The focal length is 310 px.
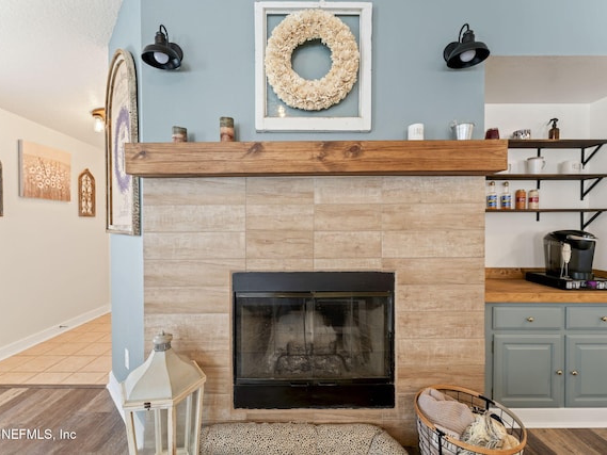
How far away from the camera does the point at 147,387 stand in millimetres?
1288

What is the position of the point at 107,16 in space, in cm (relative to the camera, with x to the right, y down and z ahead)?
(-126, -135, 197)

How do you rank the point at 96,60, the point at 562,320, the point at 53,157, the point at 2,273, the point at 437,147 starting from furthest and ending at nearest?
the point at 53,157, the point at 2,273, the point at 96,60, the point at 562,320, the point at 437,147

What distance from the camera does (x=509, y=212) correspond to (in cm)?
250

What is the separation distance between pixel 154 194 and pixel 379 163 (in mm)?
1245

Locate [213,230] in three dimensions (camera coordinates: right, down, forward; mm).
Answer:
(-510, 19, 1754)

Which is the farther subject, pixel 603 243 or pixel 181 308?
pixel 603 243

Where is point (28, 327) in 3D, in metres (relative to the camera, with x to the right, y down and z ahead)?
(-3.02, 1.10, 3.35)

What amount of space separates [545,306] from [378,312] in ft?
3.66

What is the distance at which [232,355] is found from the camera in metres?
1.77

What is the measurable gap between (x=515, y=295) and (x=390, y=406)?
3.41 feet

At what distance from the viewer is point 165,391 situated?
1.29m

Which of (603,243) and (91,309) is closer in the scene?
(603,243)

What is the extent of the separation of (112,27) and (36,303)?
3163 millimetres

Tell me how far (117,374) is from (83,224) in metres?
2.81

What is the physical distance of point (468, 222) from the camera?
1.79m

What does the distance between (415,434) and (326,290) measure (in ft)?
3.19

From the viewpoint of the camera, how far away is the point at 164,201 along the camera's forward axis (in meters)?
1.74

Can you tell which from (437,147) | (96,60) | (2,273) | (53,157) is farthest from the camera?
(53,157)

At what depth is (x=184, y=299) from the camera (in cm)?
175

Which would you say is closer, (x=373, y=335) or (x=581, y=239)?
(x=373, y=335)

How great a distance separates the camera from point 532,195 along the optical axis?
2441mm

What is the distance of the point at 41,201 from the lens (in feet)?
11.7
